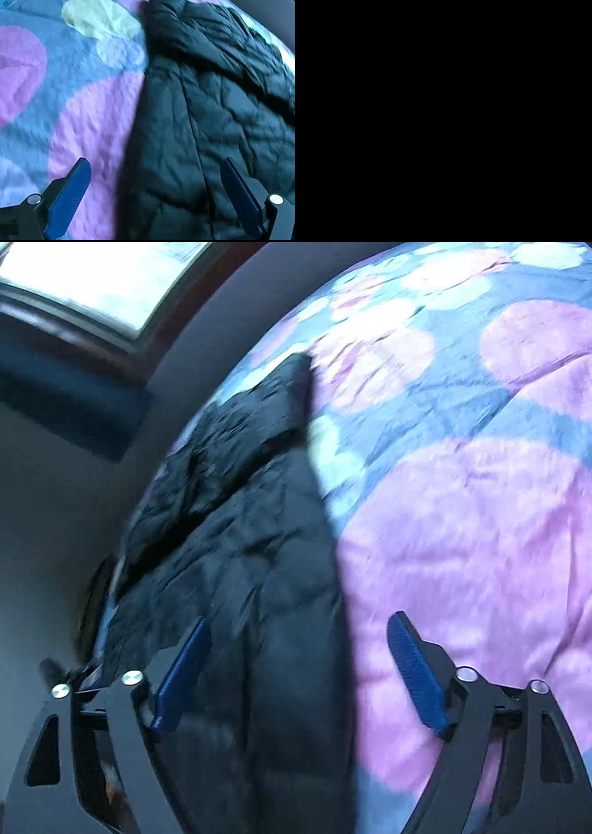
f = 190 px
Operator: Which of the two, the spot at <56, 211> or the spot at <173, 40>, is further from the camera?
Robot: spot at <173, 40>
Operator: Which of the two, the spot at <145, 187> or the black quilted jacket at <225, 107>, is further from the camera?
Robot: black quilted jacket at <225, 107>
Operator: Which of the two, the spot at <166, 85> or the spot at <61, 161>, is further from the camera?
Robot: spot at <166, 85>
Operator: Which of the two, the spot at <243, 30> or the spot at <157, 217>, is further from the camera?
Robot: spot at <243, 30>
